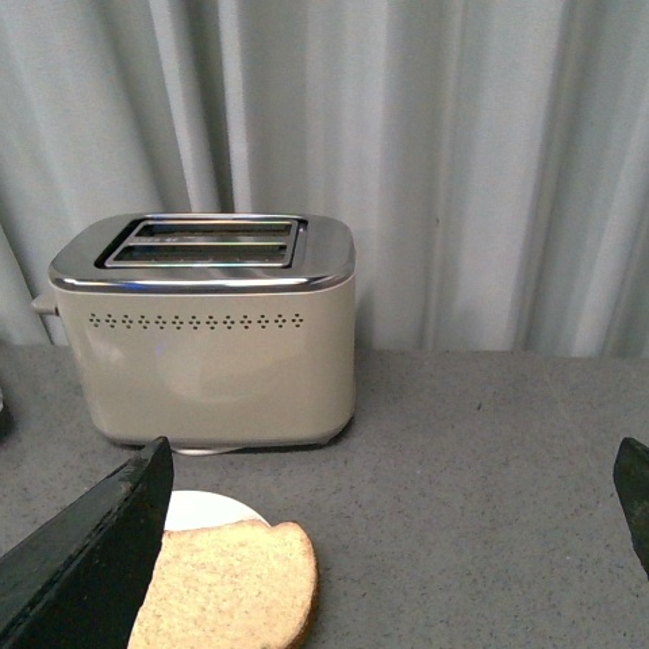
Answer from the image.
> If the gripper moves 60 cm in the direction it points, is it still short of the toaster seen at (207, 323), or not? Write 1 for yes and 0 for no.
0
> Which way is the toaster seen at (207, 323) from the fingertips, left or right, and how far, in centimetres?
In the left-right direction, the toaster seen at (207, 323) is displaced from the claw by 11.2 cm to the left.
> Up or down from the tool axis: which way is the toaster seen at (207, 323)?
In the tool frame, the vertical direction toward the toaster seen at (207, 323) is down.
